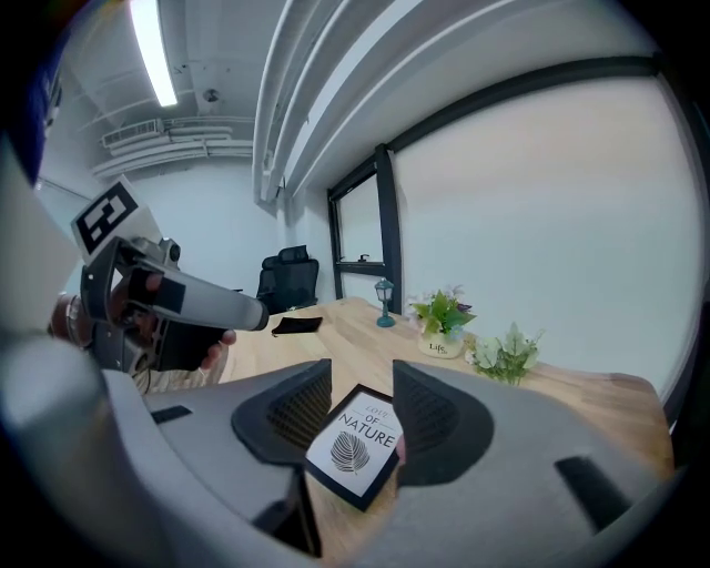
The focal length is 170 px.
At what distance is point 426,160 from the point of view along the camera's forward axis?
806 mm

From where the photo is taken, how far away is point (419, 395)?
7.5cm

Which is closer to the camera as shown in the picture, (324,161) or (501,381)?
(501,381)

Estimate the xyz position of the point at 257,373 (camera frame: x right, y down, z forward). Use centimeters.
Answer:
(-27.8, 26.1, 38.3)

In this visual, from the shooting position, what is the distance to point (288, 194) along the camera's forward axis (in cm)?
209.9

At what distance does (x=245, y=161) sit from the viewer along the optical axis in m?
1.921

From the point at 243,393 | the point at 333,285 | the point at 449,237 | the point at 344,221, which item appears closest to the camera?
the point at 243,393

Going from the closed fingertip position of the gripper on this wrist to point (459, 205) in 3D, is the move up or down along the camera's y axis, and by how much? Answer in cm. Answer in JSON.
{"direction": "up", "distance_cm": 41.7}

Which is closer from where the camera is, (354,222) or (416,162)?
(416,162)

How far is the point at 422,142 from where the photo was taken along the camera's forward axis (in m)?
0.793

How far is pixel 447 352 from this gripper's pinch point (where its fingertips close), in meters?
0.397

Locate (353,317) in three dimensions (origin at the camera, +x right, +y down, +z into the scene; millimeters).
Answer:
(-25, 179, 748)

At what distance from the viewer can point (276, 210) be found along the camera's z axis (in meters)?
2.294

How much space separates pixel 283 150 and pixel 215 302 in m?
1.593

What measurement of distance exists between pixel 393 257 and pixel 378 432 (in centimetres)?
96.2

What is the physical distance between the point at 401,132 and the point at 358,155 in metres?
0.378

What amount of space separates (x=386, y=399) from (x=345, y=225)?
160.8cm

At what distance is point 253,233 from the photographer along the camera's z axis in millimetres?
2140

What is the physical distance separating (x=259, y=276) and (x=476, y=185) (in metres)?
2.590

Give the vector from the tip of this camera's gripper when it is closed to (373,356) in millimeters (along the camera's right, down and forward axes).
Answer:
(48, 171, 346)

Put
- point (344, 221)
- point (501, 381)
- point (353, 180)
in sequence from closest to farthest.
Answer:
1. point (501, 381)
2. point (353, 180)
3. point (344, 221)

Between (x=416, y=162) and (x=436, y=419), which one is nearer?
(x=436, y=419)

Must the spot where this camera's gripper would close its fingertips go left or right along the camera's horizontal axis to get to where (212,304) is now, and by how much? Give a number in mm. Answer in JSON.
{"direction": "left", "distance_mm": 84}

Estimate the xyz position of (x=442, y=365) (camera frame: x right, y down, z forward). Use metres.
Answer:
(0.213, 0.223, 0.375)

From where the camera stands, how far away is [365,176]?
3.955 feet

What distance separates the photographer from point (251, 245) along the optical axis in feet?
6.999

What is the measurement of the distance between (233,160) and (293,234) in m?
1.535
